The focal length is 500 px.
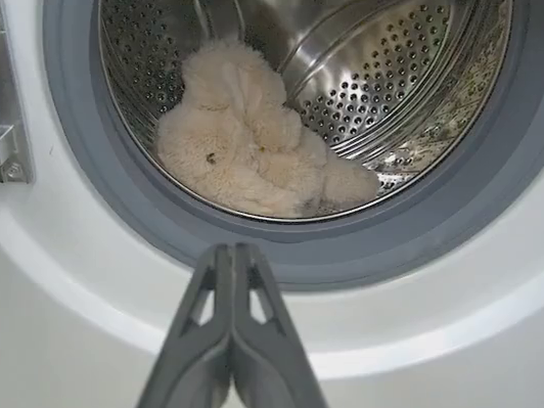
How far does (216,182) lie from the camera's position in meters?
0.465

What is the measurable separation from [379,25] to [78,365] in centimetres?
54.9

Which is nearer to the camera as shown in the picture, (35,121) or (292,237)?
(35,121)

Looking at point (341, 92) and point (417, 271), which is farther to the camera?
point (341, 92)

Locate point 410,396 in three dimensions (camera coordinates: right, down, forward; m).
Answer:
(0.121, 0.171, 0.442)

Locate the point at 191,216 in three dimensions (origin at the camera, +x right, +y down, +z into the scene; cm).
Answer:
(-6.9, 1.1, 41.9)

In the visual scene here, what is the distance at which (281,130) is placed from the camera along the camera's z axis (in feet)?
1.655

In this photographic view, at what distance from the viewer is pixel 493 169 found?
1.204 ft

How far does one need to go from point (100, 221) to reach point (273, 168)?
0.195 meters

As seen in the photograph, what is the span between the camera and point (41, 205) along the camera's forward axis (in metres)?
0.357

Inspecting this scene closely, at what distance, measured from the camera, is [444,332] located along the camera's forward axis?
0.423 metres

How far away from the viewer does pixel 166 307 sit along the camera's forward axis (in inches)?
15.89

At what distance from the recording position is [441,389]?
1.441 feet

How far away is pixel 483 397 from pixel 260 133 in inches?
12.56

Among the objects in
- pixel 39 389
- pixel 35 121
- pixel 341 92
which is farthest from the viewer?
pixel 341 92

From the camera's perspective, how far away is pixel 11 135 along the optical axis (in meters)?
0.321

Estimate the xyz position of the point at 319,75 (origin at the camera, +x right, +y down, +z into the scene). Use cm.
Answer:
(6.3, -17.7, 70.6)

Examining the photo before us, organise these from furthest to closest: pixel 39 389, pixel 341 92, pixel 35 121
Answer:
pixel 341 92
pixel 39 389
pixel 35 121

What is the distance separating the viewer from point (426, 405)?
1.474 feet

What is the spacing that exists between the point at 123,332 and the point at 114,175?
0.446ft

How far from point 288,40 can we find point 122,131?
0.341 metres

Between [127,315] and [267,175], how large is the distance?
0.632ft

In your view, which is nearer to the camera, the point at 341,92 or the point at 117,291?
the point at 117,291
